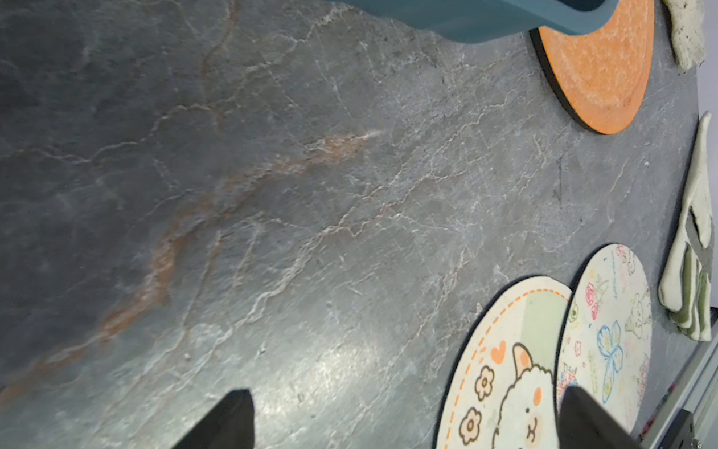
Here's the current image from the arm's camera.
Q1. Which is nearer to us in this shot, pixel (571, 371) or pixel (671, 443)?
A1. pixel (571, 371)

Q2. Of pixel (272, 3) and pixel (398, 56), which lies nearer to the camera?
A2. pixel (272, 3)

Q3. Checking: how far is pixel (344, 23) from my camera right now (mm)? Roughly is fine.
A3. 162 millimeters

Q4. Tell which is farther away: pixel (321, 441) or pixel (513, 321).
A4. pixel (513, 321)

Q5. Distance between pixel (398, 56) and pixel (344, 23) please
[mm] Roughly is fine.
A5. 31 millimeters

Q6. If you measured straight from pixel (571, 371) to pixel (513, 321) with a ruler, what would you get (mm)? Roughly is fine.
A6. 81 millimeters

